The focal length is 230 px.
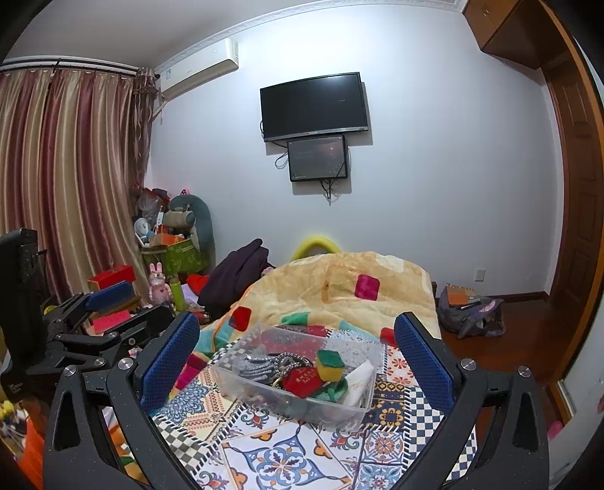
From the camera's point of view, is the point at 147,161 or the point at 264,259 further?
the point at 147,161

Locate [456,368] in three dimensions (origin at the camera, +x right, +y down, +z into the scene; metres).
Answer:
(0.064, 0.047, 0.067)

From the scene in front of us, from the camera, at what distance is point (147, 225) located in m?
1.81

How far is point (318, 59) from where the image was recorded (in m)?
1.29

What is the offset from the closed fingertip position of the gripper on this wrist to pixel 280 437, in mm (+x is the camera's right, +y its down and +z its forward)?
(-24, 257, 147)

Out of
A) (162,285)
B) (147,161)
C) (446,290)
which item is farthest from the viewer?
(147,161)

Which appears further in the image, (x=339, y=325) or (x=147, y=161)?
(x=147, y=161)

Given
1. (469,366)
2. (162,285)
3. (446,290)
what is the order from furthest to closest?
(446,290)
(162,285)
(469,366)

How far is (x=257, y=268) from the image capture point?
1.08 metres

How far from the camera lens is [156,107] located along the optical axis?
178.1 cm

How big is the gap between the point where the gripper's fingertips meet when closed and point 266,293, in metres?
0.80

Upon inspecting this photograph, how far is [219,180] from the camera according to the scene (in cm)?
181.9

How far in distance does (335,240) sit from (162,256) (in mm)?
1323

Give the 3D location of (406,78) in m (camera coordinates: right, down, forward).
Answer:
(0.773, -1.192, 1.156)

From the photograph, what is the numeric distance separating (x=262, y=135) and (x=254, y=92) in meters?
0.39

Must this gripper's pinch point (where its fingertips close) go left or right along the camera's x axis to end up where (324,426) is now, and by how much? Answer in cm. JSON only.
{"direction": "right", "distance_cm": 4.7}

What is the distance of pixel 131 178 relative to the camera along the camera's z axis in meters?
1.76

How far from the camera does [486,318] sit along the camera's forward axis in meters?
1.03

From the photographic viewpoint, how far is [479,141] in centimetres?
111.4

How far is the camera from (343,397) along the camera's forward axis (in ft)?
1.00

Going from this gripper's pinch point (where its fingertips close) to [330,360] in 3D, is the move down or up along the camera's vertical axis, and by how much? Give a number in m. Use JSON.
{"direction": "down", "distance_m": 0.127}

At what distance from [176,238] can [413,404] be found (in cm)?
185.7

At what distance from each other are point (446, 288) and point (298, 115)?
5.161 feet

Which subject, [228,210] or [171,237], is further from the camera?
[228,210]

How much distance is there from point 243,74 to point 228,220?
1.28 metres

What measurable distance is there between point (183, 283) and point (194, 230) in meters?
0.60

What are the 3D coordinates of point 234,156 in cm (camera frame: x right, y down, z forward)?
(-48.5, -74.7, 172.1)
